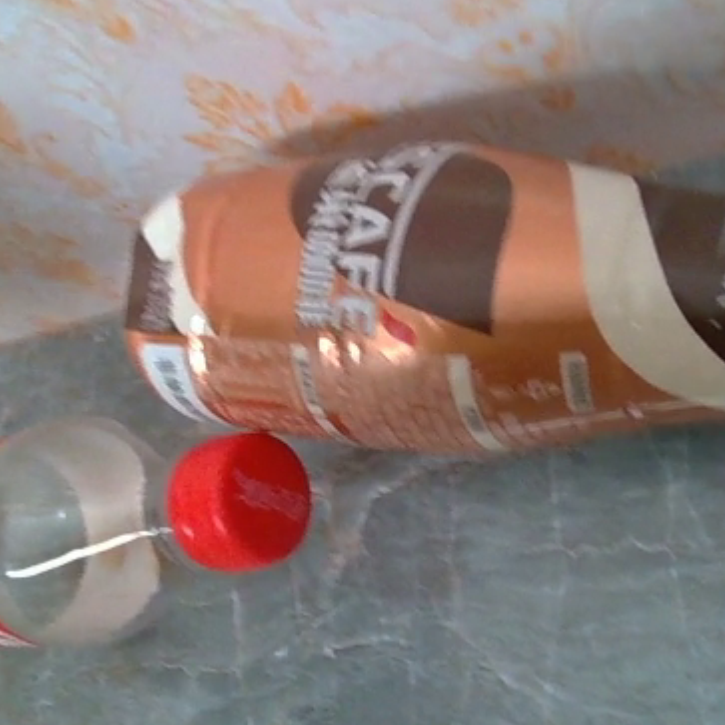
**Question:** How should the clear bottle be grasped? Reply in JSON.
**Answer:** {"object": "clear bottle", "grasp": "around the body, across its long axis", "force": "gentle", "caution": "avoid bumping the other bottle next to its cap"}

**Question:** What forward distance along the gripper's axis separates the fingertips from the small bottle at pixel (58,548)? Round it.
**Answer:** 4 in

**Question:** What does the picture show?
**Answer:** Two bottles, one copper and brown and the other clear with a red cap, on a grey-green marbled surface beside a pale, orange-patterned backdrop.

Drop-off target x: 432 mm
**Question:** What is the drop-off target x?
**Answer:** 432 mm

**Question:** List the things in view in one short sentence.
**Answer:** There is a copper and brown bottle, a clear bottle with a red cap, a marbled surface and a patterned backdrop.

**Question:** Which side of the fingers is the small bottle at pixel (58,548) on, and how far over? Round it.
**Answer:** 3 in left

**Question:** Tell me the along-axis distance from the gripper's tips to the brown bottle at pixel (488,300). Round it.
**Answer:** 2 in

